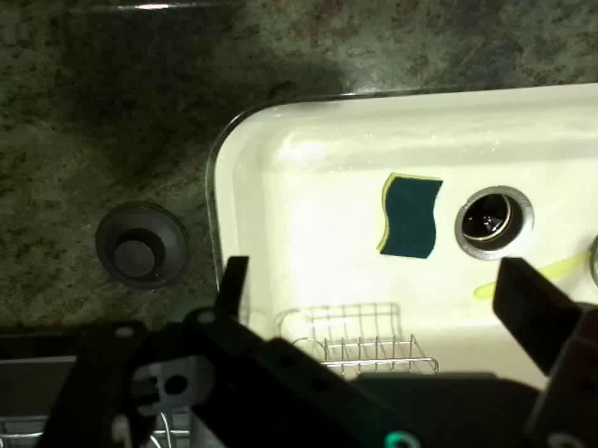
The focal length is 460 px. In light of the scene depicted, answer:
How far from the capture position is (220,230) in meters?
0.45

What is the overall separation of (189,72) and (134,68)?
4.5 cm

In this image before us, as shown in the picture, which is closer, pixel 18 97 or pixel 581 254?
pixel 18 97

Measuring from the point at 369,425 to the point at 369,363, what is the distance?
0.65 m

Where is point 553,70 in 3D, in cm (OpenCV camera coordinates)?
(21.6, -13.1, 39.7)

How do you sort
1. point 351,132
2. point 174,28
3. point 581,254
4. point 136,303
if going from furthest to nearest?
point 581,254, point 351,132, point 136,303, point 174,28

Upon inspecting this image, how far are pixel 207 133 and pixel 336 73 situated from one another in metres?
0.12

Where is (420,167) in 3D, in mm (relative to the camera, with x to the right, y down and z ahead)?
(165, -77, 627)

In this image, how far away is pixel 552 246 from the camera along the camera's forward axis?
67.3cm

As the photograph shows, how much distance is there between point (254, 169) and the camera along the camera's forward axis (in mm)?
577

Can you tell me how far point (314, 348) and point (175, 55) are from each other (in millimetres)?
486

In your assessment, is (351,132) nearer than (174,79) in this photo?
No

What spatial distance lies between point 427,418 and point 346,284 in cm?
60.5

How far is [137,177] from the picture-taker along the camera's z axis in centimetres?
40.2

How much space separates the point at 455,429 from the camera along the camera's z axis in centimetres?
8.3

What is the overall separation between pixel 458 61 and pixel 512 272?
28.7 cm

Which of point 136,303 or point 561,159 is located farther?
point 561,159

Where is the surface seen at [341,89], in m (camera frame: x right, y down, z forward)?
(0.035, -0.113, 0.383)

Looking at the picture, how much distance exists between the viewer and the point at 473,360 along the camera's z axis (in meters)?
0.72

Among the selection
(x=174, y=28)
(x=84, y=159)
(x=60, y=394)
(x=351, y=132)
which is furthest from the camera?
(x=351, y=132)

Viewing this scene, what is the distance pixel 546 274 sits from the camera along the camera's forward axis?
687mm

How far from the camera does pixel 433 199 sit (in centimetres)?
64.4

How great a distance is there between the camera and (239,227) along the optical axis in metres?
0.48
